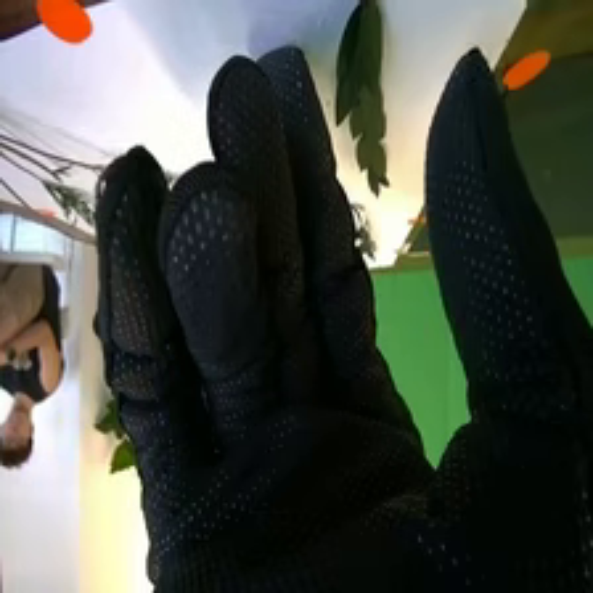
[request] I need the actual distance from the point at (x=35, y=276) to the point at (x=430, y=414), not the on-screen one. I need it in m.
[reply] 2.5
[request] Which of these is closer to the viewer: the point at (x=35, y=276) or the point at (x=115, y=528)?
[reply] point at (x=35, y=276)
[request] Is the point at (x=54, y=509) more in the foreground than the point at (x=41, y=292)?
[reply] No.
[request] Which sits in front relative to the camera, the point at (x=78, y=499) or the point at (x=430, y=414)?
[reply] point at (x=430, y=414)
